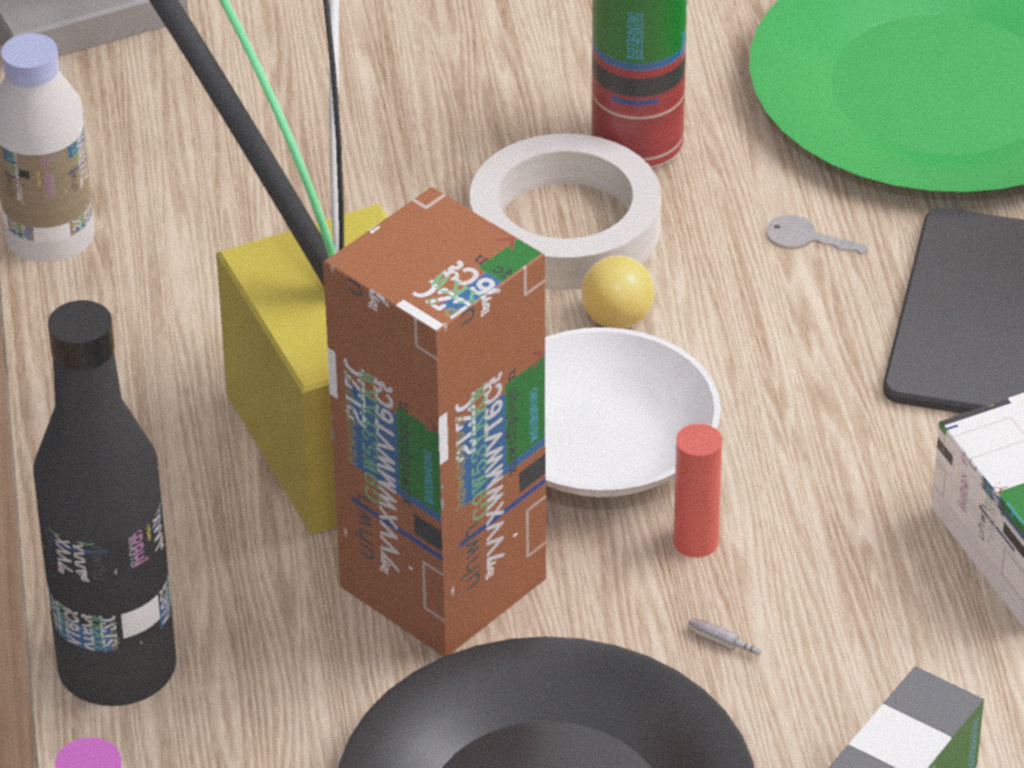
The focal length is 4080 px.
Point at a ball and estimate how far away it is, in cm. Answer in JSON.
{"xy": [617, 292], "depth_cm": 220.3}
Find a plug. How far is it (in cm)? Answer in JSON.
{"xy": [720, 635], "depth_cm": 205.1}
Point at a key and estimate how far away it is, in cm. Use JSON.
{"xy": [804, 234], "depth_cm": 228.3}
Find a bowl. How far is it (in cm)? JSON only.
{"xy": [619, 409], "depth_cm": 217.8}
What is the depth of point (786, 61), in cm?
238.1
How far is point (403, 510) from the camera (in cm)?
200.4
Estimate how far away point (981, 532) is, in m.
2.075
